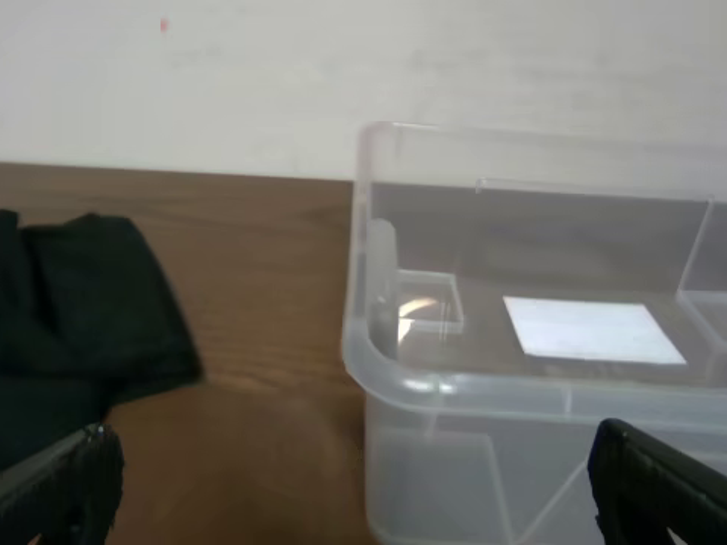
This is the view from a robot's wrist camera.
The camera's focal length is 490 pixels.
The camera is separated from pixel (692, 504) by 0.070 meters.
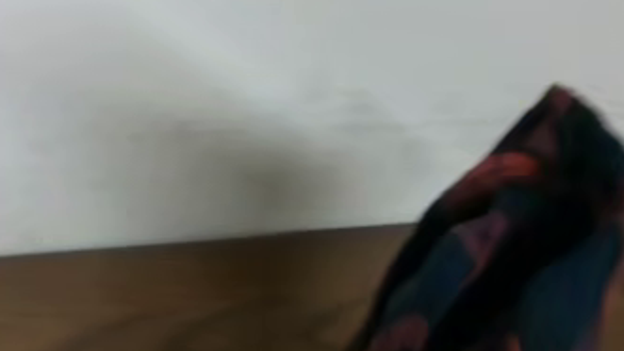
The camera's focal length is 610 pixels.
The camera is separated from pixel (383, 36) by 0.435 meters.
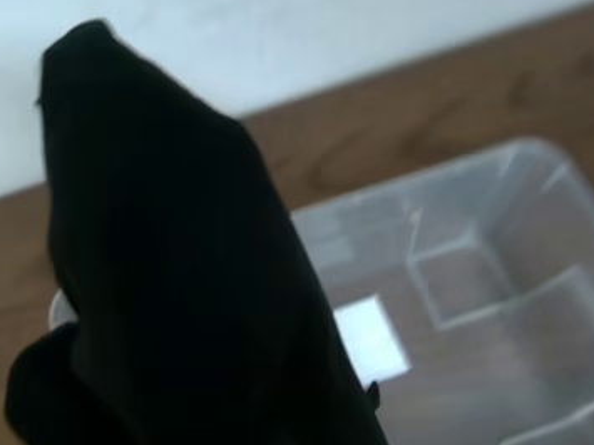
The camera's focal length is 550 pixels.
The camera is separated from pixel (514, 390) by 0.472 meters.
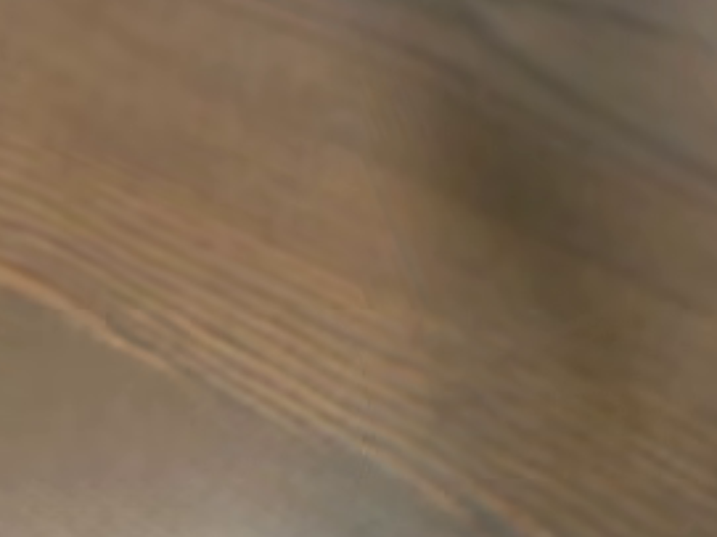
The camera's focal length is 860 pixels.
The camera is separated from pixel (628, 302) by 0.436 meters.
